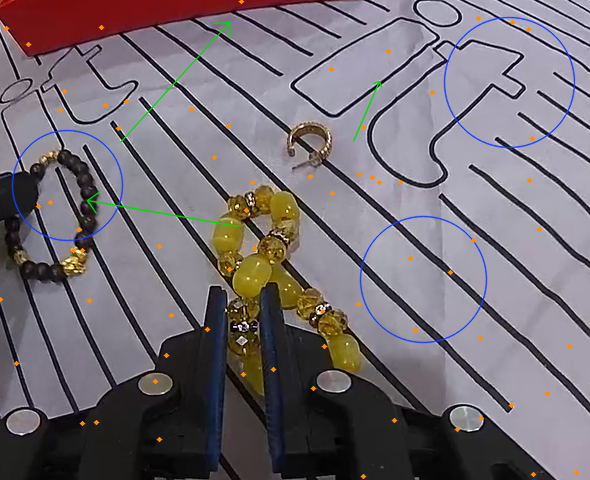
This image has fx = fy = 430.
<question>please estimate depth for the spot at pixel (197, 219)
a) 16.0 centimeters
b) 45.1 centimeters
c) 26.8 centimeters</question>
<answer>a) 16.0 centimeters</answer>
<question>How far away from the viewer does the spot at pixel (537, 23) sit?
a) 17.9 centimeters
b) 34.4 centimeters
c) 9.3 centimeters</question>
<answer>a) 17.9 centimeters</answer>
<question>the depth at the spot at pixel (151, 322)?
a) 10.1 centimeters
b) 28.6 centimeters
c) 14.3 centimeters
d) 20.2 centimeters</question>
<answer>c) 14.3 centimeters</answer>
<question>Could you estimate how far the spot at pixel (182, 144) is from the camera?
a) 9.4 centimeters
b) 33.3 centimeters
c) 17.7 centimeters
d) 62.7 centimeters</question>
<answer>c) 17.7 centimeters</answer>
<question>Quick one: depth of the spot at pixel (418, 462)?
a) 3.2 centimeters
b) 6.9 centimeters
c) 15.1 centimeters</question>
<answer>b) 6.9 centimeters</answer>
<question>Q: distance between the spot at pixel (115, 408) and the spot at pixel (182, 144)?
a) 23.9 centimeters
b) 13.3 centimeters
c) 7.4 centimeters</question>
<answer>b) 13.3 centimeters</answer>
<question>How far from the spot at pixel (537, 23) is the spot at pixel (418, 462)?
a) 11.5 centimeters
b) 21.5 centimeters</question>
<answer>b) 21.5 centimeters</answer>
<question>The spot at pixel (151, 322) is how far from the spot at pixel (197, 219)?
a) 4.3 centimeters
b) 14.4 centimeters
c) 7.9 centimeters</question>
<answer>a) 4.3 centimeters</answer>
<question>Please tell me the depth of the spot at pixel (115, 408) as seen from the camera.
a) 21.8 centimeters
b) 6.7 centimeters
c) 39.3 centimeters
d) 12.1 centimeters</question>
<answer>b) 6.7 centimeters</answer>
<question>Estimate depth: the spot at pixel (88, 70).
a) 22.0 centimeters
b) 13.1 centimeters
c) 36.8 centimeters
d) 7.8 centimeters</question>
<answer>a) 22.0 centimeters</answer>
